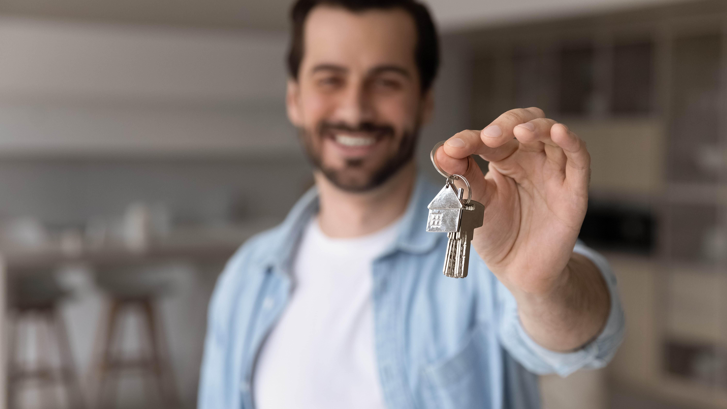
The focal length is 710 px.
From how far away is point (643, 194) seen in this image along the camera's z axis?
4488mm

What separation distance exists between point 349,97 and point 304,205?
0.32 m

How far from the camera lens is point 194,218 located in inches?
222

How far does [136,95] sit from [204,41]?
23.8 inches

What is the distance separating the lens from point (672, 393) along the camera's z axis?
4.27m

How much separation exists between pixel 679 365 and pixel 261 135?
3.25 metres

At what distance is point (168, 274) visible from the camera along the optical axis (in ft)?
14.0

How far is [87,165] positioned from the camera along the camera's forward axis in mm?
5240

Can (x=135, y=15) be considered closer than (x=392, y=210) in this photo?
No

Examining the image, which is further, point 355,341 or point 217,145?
point 217,145

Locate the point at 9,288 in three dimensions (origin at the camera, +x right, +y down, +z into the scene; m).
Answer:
(-1.64, 0.39, 3.28)

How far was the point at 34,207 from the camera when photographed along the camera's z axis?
5.11 m

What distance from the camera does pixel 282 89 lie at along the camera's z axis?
17.1 feet

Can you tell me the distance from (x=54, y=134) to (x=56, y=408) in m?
1.83

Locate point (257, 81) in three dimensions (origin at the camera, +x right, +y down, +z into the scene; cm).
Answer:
(-77, -89, 514)

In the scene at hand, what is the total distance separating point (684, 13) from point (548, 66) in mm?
1160

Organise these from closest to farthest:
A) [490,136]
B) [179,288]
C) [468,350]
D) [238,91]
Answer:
[490,136] < [468,350] < [179,288] < [238,91]

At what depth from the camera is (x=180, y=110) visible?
16.7 feet

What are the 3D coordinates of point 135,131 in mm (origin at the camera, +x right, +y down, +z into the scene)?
(-1603, -513, 4988)

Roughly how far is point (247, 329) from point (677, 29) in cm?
377

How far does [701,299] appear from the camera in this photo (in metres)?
4.13

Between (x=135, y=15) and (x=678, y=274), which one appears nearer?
(x=678, y=274)

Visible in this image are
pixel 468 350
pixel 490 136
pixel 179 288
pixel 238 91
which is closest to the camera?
pixel 490 136
